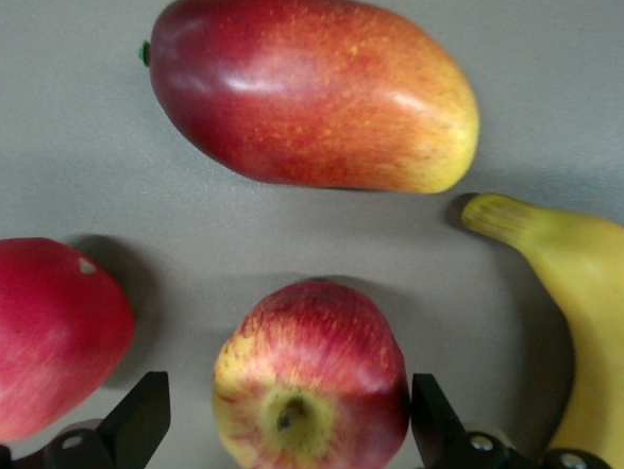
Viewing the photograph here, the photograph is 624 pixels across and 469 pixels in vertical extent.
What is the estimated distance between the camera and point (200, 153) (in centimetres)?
19.0

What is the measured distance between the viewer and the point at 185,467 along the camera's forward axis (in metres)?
0.213

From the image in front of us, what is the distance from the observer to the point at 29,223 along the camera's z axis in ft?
0.672

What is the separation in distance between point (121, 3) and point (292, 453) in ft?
0.655

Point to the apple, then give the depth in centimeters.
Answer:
(307,386), 13.1 centimeters

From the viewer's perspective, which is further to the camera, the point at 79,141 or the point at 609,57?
the point at 79,141

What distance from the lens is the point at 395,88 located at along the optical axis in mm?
127

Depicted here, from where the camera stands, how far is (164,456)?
0.701ft

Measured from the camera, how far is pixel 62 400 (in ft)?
0.504

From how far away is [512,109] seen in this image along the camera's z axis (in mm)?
171

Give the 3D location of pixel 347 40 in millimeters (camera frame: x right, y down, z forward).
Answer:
(11, -59, 125)

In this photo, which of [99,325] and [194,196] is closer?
[99,325]

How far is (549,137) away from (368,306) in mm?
104

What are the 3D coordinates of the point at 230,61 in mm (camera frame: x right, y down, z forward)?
(-25, -53, 127)

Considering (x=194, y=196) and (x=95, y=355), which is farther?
(x=194, y=196)

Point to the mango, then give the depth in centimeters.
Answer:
(313, 87), 12.6 centimeters

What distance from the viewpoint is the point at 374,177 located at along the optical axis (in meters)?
0.146

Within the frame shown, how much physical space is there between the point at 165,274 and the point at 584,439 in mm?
194

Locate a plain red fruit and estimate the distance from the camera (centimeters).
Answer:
(36, 332), 14.3 centimeters

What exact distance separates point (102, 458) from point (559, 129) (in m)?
0.195

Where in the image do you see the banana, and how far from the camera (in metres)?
(600, 300), 0.148 metres
